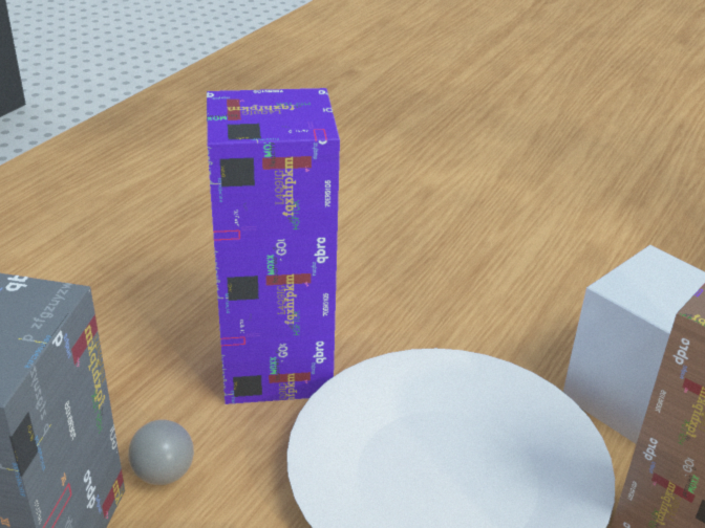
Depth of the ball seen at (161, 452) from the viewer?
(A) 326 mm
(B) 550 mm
(B) 550 mm
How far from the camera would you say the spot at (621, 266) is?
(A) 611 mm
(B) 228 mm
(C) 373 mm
(A) 611 mm
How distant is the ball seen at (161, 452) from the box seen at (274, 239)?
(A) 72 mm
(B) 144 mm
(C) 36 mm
(B) 144 mm
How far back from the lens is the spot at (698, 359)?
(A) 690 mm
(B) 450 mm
(B) 450 mm
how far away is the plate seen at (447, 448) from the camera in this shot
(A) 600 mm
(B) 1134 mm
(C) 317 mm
(A) 600 mm
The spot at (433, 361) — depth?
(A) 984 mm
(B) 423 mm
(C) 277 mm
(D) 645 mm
(D) 645 mm
